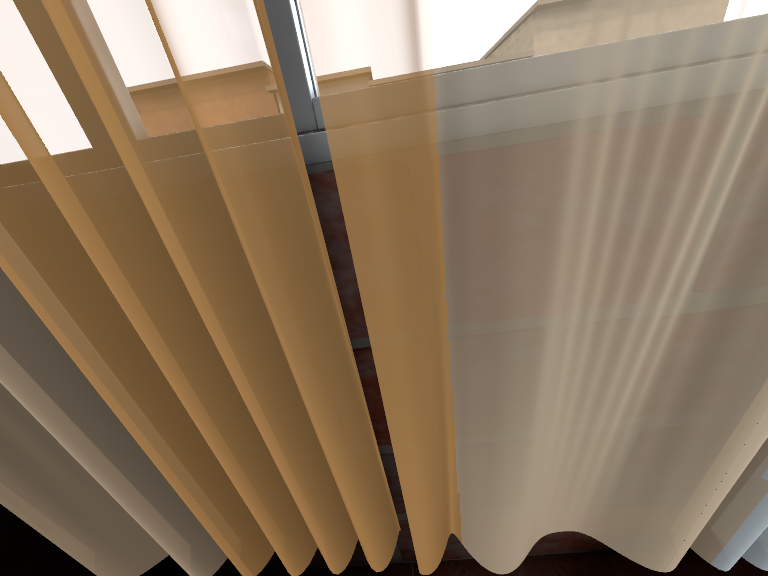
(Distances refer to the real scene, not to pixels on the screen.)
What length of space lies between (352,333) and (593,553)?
77.6cm

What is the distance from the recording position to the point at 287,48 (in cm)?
27.1

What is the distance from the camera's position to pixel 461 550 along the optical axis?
0.61 meters

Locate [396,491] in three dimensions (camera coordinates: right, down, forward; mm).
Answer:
(23, 381, 515)

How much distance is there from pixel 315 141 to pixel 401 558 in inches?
33.84

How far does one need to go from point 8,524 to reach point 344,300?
447 millimetres

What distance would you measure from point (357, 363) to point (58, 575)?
1.467 feet

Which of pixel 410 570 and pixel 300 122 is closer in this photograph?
pixel 300 122

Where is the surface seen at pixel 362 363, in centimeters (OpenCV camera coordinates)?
(-3.0, 10.5, 38.1)

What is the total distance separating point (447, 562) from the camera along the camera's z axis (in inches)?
24.96

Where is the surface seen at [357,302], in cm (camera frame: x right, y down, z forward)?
(-3.3, 1.8, 33.9)

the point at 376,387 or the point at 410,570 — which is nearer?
the point at 376,387

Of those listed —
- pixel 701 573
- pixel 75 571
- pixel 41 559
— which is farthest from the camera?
pixel 701 573

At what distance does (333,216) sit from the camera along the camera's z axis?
294 mm

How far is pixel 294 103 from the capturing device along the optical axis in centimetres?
29.0

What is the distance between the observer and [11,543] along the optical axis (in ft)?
1.01

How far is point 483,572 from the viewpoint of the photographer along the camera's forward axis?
2.003ft

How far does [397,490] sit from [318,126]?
23.67 inches

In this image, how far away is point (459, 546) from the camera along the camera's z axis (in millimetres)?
603

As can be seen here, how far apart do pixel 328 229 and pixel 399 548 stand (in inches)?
28.48

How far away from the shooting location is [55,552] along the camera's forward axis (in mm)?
342

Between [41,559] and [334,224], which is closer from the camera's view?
[334,224]

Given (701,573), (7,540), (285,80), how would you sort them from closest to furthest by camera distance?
(285,80) < (7,540) < (701,573)
